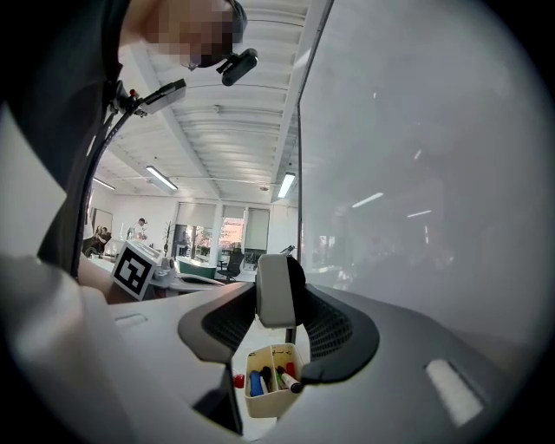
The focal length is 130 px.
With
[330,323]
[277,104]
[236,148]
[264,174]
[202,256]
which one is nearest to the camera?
[330,323]

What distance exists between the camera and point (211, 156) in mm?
2137

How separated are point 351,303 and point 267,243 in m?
3.694

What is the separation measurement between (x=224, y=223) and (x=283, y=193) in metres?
1.931

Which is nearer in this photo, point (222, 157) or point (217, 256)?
point (222, 157)

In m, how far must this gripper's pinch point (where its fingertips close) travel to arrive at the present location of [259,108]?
1.827

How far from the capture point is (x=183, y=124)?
138.3cm

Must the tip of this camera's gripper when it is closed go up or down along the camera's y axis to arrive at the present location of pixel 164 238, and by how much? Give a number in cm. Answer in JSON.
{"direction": "down", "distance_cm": 48.9}

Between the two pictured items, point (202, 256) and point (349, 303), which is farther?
point (202, 256)

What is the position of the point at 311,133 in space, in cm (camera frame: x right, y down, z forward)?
(7.2, -18.9, 25.3)

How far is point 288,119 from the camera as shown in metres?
1.293

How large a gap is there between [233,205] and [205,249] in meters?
1.530

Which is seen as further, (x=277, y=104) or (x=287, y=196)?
(x=287, y=196)

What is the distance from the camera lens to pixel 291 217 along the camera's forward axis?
392.1cm

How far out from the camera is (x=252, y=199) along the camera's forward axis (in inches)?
148.85

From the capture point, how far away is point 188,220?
3458 mm

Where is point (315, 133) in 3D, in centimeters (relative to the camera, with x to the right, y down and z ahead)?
(7.5, -17.9, 23.6)

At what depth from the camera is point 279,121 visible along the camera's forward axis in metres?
1.457

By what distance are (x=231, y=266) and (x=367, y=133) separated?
3674 mm

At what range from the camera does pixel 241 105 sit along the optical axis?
1220 millimetres

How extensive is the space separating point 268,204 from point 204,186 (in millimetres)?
1856

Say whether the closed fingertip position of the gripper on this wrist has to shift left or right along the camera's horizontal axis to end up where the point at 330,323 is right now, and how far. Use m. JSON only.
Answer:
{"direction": "right", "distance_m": 0.036}

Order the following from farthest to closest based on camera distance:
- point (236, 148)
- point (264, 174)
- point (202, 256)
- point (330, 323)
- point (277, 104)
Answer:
point (202, 256) → point (264, 174) → point (236, 148) → point (277, 104) → point (330, 323)

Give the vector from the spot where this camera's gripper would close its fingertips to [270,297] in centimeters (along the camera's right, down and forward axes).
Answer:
(0.1, 0.1, -2.4)

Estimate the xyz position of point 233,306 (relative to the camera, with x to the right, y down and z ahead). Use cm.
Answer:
(-2.6, 5.0, 6.5)

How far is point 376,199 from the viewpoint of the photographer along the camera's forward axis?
10.2 centimetres

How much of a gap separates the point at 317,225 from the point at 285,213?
369.2cm
